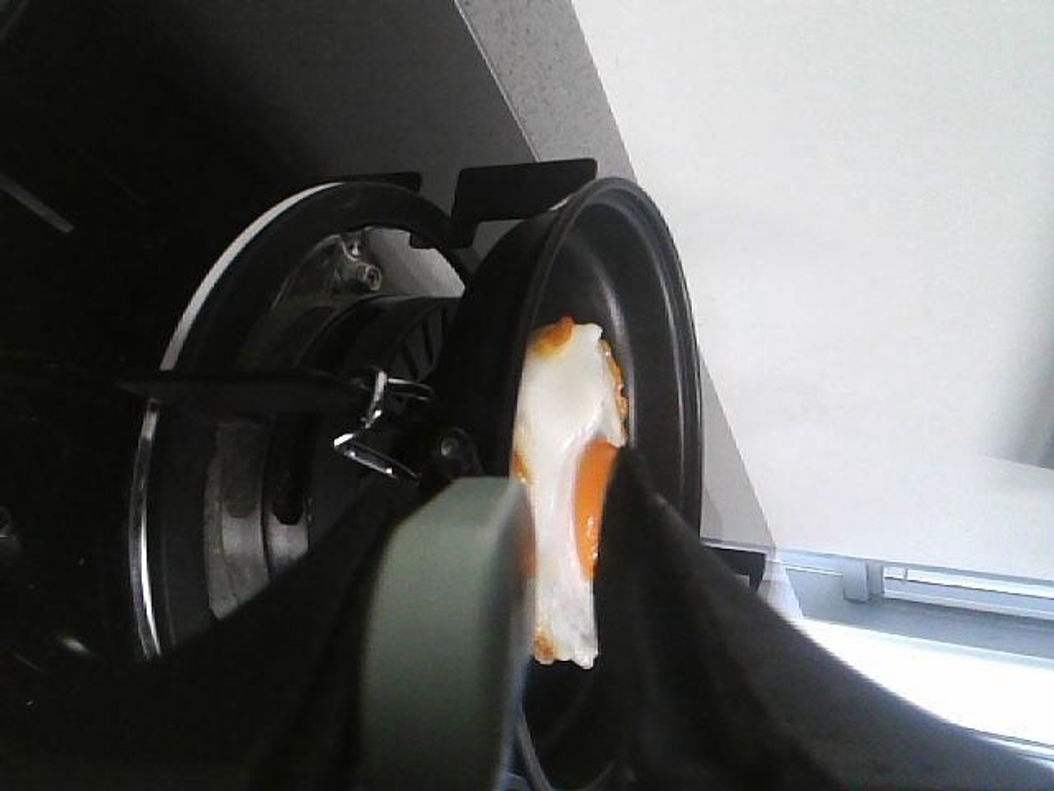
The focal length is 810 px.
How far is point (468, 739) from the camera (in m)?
0.09
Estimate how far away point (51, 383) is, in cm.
16.8
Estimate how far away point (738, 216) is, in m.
0.53
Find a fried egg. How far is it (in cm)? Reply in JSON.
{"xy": [568, 435], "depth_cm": 22.3}
